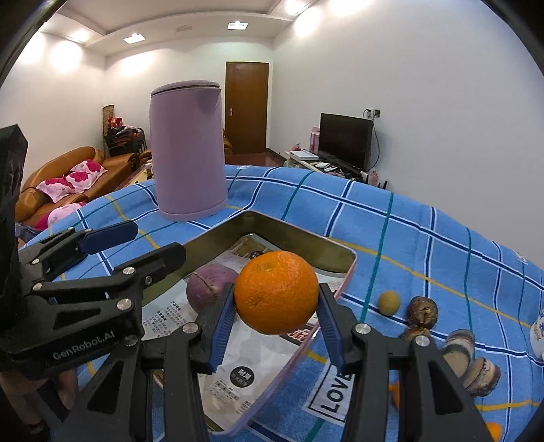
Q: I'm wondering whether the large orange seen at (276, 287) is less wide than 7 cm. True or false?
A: True.
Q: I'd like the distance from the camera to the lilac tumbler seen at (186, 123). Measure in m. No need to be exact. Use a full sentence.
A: The range from the camera to the lilac tumbler seen at (186, 123) is 0.25 m.
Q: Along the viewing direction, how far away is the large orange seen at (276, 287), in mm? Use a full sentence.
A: Measured from the camera, the large orange seen at (276, 287) is 95 mm away.
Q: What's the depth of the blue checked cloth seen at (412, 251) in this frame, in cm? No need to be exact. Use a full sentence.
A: Looking through the camera, the blue checked cloth seen at (412, 251) is about 25 cm away.
